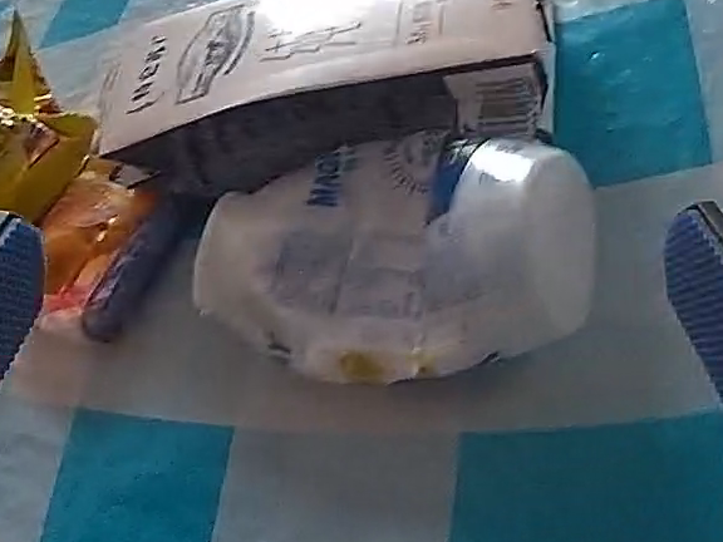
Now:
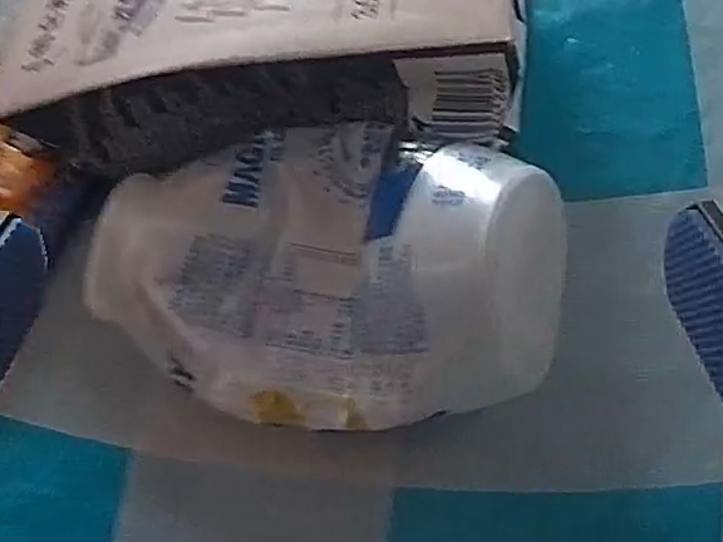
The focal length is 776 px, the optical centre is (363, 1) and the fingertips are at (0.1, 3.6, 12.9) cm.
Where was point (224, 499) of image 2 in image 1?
[316, 458]
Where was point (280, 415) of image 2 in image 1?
[363, 373]
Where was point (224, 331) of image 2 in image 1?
[313, 309]
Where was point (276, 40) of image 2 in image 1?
[345, 68]
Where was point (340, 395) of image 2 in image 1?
[412, 350]
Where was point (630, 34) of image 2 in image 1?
[644, 45]
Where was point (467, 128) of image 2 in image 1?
[507, 128]
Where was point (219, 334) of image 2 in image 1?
[309, 311]
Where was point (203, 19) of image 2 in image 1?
[283, 57]
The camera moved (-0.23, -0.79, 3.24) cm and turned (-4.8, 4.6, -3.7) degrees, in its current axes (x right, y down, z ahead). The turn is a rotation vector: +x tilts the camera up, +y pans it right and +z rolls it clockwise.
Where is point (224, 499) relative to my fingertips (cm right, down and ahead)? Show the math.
Same point in image 1: (316, 458)
Lens distortion: too large to triangulate
Depth ≈ 12.4 cm
Right of the camera ≈ -2.7 cm
Down from the camera ≈ 9.5 cm
Offset = (right, down, depth) − fingertips = (-2.7, 9.5, 12.4) − (0.1, 3.6, 12.9) = (-2.8, 5.9, -0.5) cm
Between the fingers? no
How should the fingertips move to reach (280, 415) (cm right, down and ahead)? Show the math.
Same point in image 1: (363, 373)
Lens distortion: too large to triangulate
Depth ≈ 12.0 cm
Right of the camera ≈ -1.4 cm
Down from the camera ≈ 7.2 cm
Offset = (right, down, depth) − fingertips = (-1.4, 7.2, 12.0) − (0.1, 3.6, 12.9) = (-1.5, 3.6, -0.9) cm
Between the fingers? no
